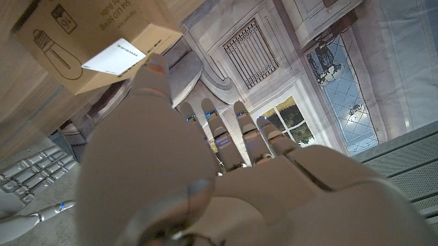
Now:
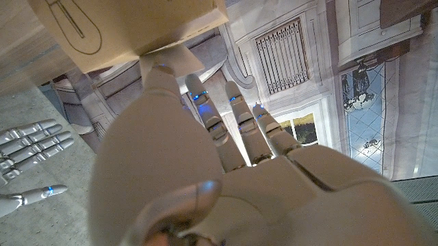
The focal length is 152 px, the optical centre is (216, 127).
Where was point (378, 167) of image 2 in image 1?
[371, 130]
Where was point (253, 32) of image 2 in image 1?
[219, 40]
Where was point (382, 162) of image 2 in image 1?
[372, 124]
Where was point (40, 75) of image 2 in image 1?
[47, 125]
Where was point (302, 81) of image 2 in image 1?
[273, 70]
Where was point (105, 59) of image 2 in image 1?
[87, 79]
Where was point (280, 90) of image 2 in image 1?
[256, 83]
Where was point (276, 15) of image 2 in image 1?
[234, 21]
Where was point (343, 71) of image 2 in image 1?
[307, 51]
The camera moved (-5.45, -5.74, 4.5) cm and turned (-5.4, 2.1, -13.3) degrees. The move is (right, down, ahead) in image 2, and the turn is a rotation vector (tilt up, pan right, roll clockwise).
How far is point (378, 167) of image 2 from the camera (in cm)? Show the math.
Match in image 1: (371, 130)
Lens distortion: small
Corrected for the turn = (371, 130) rotated by (5.4, -2.1, 13.3) degrees = (356, 149)
Disparity in x = 356 - 378 = -22 px
Pixels from centre = 356 - 216 = 140 px
Depth = (focal length * move right - pixels from centre * move ahead) / disparity = (152 * (-5.45) - 140 * 4.5) / (-22) = (-828.4 - 630) / (-22) = -1458.4 / (-22) = 66.3 cm
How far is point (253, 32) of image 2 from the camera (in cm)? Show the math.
Match in image 1: (219, 40)
Lens distortion: small, but non-square pixels can throw off triangulation
Depth by eye: about 49.8 cm
